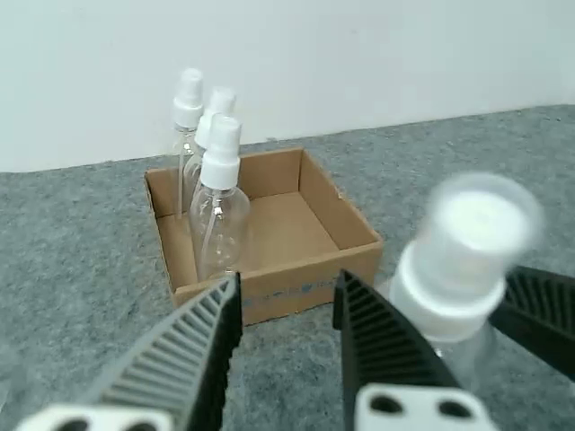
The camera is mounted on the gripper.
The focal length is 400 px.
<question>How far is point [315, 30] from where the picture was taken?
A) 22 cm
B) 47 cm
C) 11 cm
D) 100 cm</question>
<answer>B) 47 cm</answer>
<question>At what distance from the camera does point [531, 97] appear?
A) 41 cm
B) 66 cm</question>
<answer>B) 66 cm</answer>
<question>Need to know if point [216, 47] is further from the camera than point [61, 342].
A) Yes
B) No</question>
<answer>A) Yes</answer>
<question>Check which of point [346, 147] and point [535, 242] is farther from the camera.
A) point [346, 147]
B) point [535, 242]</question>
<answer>A) point [346, 147]</answer>
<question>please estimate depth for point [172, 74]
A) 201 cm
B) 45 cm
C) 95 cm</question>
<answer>B) 45 cm</answer>
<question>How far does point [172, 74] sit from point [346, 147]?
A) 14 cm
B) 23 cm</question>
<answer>B) 23 cm</answer>
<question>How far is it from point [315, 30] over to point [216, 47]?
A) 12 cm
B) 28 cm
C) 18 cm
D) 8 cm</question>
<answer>A) 12 cm</answer>
